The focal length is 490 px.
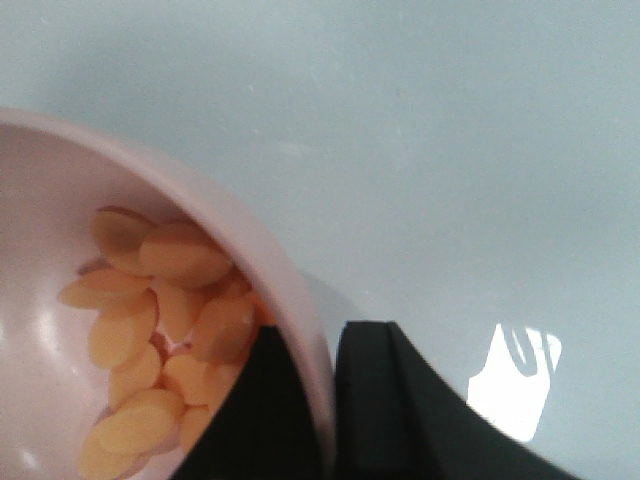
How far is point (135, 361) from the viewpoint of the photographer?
14.7 cm

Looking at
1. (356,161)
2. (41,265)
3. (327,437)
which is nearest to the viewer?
(327,437)

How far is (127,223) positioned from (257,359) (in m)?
0.06

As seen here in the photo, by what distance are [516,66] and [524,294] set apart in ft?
0.24

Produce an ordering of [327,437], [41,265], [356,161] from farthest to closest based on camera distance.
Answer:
[356,161] > [41,265] > [327,437]

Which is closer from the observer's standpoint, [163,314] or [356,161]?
[163,314]

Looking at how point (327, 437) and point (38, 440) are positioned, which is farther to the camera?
point (38, 440)

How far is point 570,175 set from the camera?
154mm

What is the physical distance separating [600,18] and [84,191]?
6.06 inches

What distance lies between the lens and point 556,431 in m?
0.16

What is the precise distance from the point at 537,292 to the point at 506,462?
4.17 inches

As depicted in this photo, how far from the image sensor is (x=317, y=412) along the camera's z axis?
8.5 cm

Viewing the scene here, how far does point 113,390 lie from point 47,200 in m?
0.06

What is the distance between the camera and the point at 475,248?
0.534 ft

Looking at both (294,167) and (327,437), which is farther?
(294,167)

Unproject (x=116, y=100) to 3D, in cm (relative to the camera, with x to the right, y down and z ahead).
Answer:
(-7.5, -4.8, 18.5)

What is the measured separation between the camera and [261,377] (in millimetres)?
91

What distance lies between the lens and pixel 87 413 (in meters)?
0.15

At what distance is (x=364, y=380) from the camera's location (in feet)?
0.30

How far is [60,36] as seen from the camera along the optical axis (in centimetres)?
18.6

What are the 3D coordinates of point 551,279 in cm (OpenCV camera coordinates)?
(7.5, 1.6, 15.9)

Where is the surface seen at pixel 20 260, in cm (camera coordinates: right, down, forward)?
(-8.5, 0.9, 14.3)
